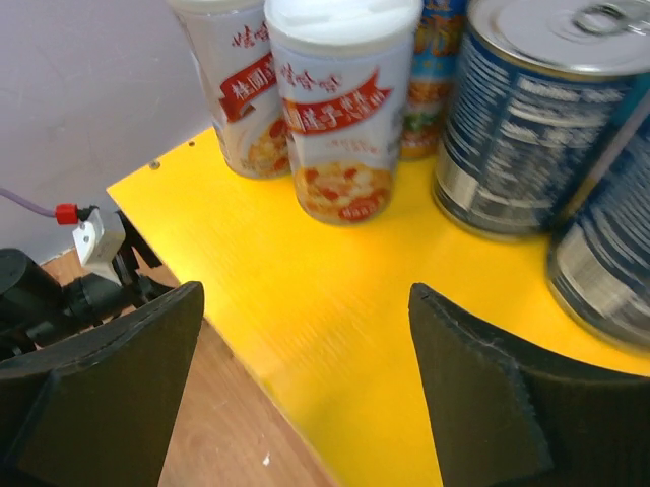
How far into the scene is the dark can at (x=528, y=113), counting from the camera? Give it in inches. I'd estimate 6.4 inches.
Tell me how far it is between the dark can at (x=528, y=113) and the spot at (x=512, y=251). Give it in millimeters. My estimate is 95 millimeters.
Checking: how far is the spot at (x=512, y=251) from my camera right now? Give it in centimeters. About 23.1 centimeters from the camera.
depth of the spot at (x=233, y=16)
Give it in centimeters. It's about 18.0 centimeters away.
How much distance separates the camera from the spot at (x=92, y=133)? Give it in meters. It's 0.637 meters away.
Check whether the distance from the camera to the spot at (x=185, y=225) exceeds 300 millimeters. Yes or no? no
